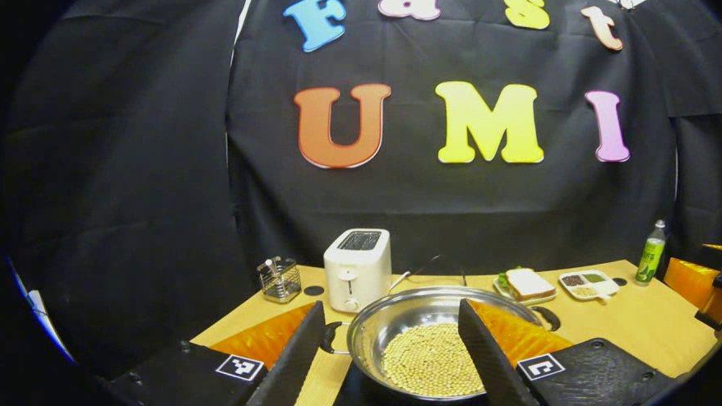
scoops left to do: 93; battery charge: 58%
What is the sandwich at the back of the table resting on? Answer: A plate
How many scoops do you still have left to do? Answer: I still have 93 scoops left to do.
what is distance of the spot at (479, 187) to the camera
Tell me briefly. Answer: Around 720 millimeters.
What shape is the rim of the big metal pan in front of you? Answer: The rim of the metal pan is round.
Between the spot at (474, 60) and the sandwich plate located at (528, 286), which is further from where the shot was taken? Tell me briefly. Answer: The spot at (474, 60) is farther.
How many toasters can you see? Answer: One toaster
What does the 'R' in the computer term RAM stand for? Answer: Random
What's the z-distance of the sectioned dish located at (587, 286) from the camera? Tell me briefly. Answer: 422 millimeters, roughly.
